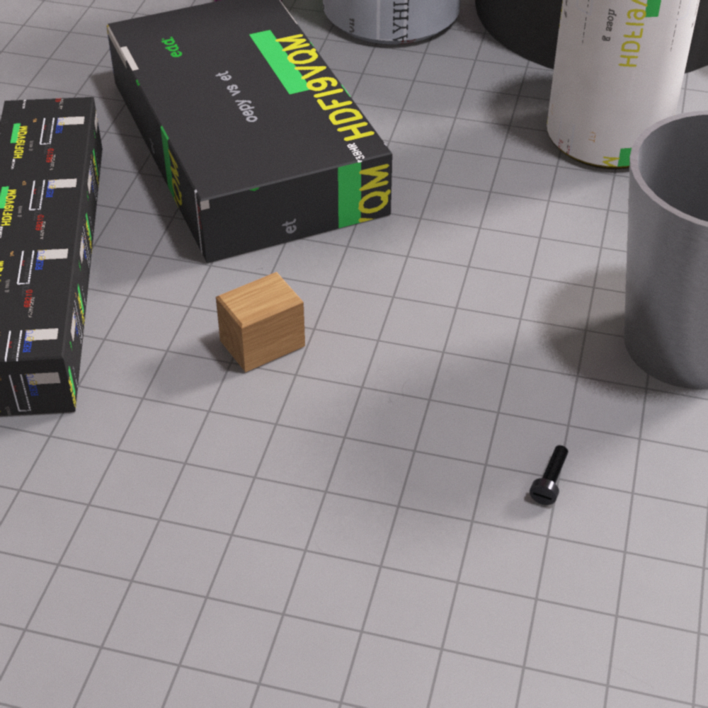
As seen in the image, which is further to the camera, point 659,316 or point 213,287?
point 213,287

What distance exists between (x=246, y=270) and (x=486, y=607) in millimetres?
218

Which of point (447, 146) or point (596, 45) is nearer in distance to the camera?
point (596, 45)

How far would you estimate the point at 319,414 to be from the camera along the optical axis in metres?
0.55

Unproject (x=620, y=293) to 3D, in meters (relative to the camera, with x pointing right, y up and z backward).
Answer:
(0.126, 0.029, -0.608)

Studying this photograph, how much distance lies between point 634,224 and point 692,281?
0.110ft

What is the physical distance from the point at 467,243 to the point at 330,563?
20.4 centimetres

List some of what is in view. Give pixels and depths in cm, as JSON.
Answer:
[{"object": "box", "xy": [45, 248], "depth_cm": 57.8}, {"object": "block", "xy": [260, 321], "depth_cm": 55.5}]

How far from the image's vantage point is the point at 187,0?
80.0cm

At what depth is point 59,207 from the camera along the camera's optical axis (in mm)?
599

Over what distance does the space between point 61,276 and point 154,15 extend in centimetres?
21.4

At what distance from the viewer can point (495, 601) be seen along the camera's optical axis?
1.593 ft

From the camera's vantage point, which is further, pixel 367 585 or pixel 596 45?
pixel 596 45

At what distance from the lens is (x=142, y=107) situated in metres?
0.67

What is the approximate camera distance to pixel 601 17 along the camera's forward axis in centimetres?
61.6

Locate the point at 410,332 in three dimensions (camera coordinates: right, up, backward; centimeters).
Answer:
(2.6, 1.0, -58.9)

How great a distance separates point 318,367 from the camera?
1.880 feet

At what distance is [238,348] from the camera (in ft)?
1.85
